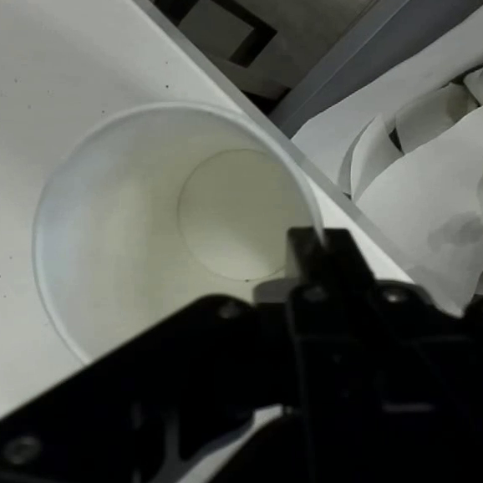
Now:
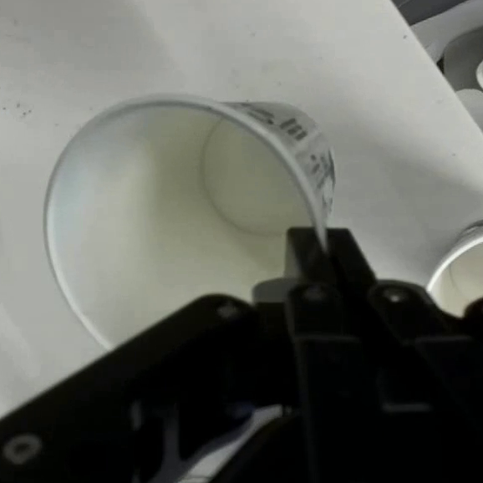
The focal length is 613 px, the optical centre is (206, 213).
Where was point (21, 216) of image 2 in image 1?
out of view
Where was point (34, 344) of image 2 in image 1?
out of view
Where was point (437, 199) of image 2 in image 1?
hidden
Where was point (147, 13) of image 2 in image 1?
out of view
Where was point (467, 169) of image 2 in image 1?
hidden
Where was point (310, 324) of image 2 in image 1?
on the gripper
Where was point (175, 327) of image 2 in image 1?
on the gripper
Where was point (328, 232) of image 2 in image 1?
on the gripper
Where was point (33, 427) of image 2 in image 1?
on the gripper
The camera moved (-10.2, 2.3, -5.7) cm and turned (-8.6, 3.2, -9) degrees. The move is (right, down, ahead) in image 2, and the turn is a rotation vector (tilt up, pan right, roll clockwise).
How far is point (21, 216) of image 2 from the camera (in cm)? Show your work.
In image 1: out of view, so can't triangulate
Estimated depth: about 47.9 cm
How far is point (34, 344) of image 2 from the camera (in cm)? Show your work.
In image 1: out of view, so can't triangulate
Estimated depth: about 49.6 cm
